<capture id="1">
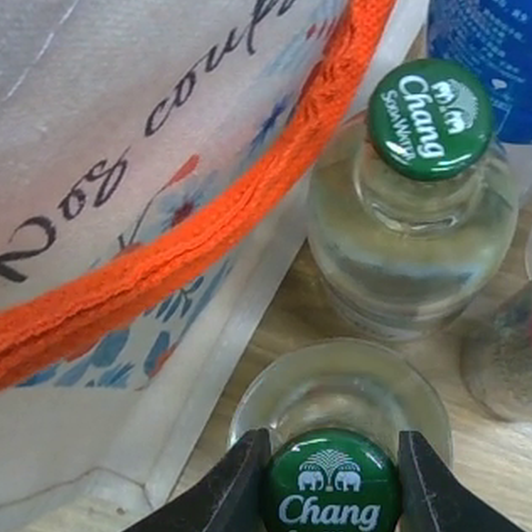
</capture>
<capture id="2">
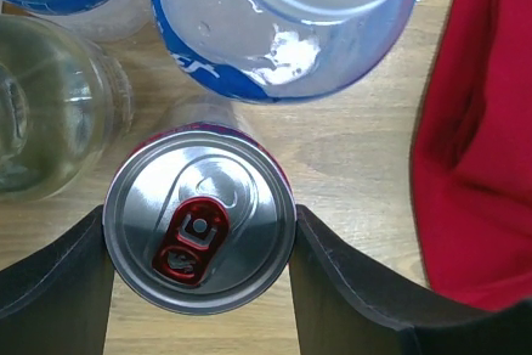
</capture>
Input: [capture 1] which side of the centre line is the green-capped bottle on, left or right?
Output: right
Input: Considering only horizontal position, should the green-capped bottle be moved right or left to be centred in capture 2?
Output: right
